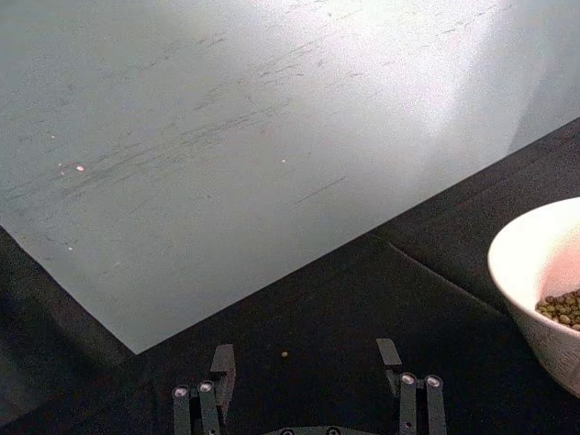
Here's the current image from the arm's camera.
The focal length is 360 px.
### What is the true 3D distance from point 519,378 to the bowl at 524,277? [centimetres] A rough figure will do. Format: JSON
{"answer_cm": 7}

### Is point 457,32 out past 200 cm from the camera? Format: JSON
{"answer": false}

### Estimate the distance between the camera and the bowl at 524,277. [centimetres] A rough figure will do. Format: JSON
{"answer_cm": 25}

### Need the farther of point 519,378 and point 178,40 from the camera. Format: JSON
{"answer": "point 178,40"}

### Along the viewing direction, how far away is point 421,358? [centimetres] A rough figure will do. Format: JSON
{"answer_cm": 28}

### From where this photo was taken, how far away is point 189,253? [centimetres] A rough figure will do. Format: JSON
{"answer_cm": 70}

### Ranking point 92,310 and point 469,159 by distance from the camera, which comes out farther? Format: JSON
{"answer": "point 469,159"}

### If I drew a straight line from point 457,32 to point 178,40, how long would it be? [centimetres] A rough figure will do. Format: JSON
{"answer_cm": 56}

